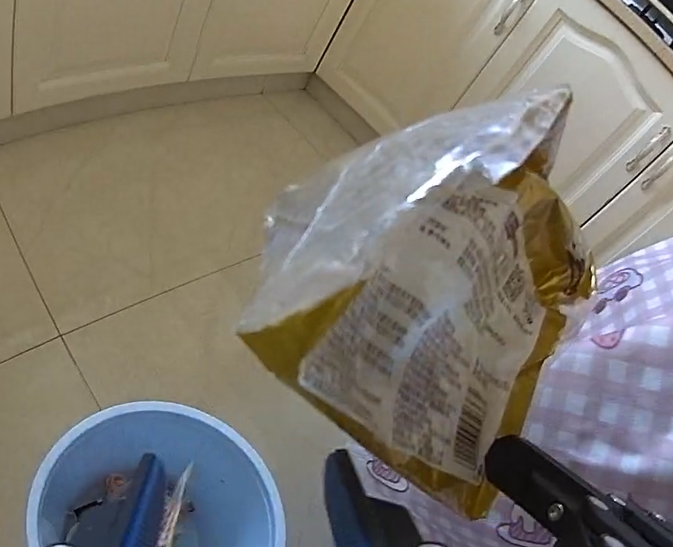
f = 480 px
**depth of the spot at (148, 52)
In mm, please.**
900

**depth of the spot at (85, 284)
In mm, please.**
731

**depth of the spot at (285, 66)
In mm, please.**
1246

